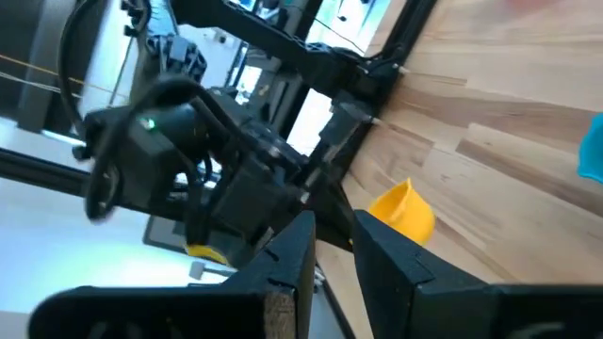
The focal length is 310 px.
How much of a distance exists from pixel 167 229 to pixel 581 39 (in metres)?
2.223

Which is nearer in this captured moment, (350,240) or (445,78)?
(350,240)

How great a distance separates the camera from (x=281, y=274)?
0.062 metres

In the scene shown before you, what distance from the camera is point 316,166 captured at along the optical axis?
260mm

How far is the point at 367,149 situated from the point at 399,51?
19.9 cm

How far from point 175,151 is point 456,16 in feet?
1.684

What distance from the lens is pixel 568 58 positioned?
331mm

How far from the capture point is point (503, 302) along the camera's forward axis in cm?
3.7

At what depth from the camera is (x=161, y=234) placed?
207.6 cm

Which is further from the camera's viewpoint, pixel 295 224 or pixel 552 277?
pixel 552 277

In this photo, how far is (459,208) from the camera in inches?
15.29

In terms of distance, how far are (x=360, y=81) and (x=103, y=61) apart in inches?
114.02

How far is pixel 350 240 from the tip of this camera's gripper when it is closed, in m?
0.169

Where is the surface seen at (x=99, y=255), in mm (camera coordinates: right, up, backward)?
(-1511, -622, -2205)

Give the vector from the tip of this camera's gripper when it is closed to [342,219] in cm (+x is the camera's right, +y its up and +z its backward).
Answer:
(2.0, -2.4, -15.6)

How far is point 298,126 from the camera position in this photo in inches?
38.47

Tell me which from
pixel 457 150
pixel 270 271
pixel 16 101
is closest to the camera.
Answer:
pixel 270 271

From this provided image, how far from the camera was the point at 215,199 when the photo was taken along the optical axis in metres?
0.235

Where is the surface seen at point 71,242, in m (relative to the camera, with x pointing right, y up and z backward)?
(-1.713, -0.525, -2.198)

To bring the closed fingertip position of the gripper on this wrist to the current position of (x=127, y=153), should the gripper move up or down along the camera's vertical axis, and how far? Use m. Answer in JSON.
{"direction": "up", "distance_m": 0.030}

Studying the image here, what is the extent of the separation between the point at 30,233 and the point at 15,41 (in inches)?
59.98

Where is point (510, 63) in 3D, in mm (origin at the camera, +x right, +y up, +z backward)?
(262, 138, -391)

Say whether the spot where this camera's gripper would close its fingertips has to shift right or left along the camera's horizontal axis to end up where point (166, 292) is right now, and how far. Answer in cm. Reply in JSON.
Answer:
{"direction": "left", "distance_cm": 2.7}

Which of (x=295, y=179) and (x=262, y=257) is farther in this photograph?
(x=295, y=179)

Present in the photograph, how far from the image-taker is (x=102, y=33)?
257.2 centimetres

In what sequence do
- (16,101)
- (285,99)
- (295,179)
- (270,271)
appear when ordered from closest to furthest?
1. (270,271)
2. (295,179)
3. (285,99)
4. (16,101)

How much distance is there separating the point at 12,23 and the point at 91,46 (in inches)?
19.80
